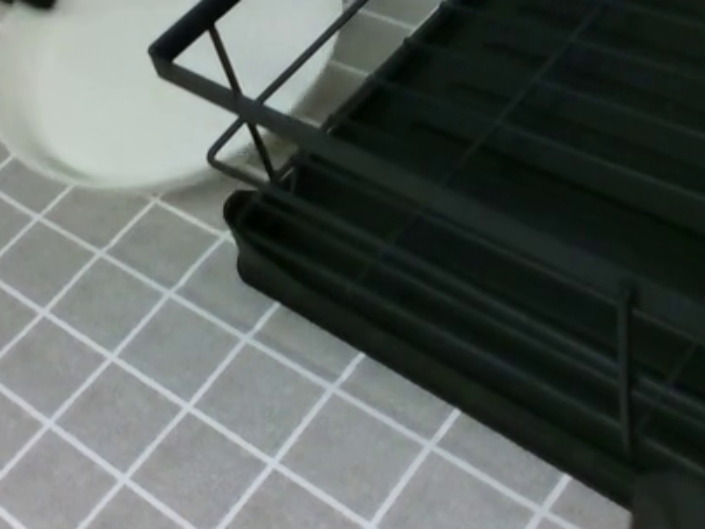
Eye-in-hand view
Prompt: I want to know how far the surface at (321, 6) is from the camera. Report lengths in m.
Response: Approximately 0.552 meters

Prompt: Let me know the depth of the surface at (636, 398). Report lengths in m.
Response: Approximately 0.369 meters

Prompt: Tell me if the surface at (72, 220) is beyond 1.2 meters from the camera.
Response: No

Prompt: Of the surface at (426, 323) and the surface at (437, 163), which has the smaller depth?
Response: The surface at (426, 323)

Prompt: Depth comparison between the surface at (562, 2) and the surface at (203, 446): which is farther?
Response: The surface at (562, 2)

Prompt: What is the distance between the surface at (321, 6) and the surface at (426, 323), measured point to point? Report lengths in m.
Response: Approximately 0.218 meters

